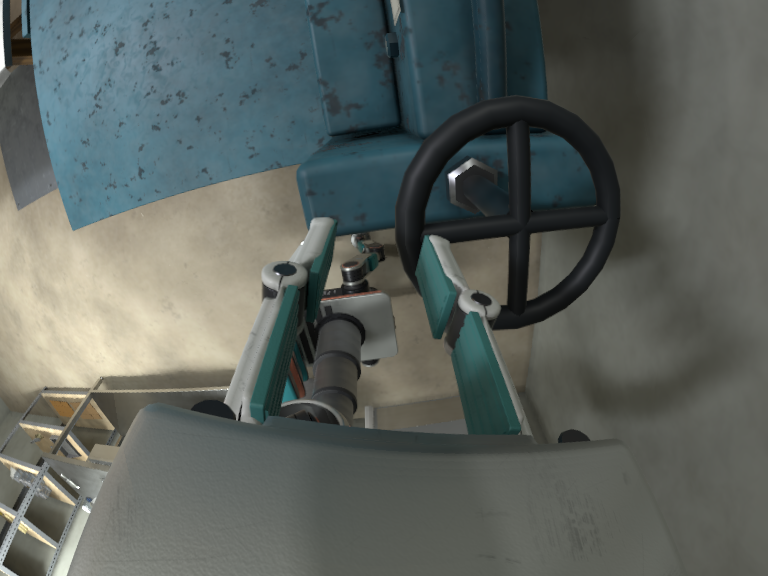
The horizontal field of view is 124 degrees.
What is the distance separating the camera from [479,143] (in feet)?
0.98

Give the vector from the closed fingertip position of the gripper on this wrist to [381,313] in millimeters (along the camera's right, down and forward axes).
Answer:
(-7, 107, 1136)

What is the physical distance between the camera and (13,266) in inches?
64.96

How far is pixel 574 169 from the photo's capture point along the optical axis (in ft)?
1.00

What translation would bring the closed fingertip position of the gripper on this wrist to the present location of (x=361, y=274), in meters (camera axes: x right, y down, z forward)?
(-0.081, -0.038, 1.141)

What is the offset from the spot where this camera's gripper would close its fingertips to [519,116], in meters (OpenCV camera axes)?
(0.077, -0.081, -0.004)

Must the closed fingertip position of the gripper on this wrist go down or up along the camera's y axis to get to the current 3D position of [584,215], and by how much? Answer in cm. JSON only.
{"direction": "up", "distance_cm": 3.4}

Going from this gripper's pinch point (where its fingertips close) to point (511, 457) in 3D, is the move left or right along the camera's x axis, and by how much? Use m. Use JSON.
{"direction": "right", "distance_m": 0.024}

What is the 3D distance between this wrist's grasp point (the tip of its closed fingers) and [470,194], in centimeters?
13.8

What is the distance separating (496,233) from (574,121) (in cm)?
8.4

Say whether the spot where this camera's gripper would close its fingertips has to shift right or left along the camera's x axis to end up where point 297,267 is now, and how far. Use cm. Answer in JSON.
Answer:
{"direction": "left", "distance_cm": 2.9}

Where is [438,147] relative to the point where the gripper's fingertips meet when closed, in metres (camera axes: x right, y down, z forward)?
(0.032, -0.062, 0.004)

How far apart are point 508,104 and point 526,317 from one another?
140mm

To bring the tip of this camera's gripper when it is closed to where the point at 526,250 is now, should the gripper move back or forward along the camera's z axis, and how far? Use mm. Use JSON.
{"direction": "forward", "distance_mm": 37}

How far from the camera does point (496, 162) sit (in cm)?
30.3

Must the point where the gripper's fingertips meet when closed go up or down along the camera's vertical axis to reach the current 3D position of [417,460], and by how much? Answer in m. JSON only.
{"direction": "down", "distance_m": 0.039}

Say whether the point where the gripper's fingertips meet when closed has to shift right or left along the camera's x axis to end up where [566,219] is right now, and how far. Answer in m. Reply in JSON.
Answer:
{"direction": "right", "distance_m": 0.118}

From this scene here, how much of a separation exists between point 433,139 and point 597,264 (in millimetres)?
142

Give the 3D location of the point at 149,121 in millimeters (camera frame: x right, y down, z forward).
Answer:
(-589, -418, 684)

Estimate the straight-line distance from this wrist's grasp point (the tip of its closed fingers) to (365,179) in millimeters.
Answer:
161
